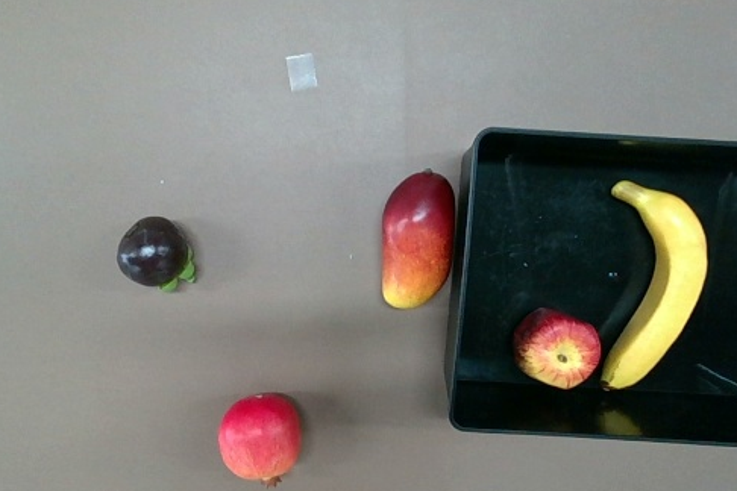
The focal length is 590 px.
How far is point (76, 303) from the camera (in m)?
0.572
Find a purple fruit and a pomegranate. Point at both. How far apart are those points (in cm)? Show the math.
Purple fruit: at (156, 252), depth: about 50.9 cm
Pomegranate: at (261, 435), depth: about 52.4 cm
Difference in the image plane: about 18.5 cm
Depth difference = 52.4 - 50.9 = 1.5 cm
Total distance = sqrt(difference in the image plane^2 + depth difference^2) = sqrt(18.5^2 + 1.5^2) = 18.6 cm
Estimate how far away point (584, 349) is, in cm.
50.0
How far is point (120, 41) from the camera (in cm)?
52.5
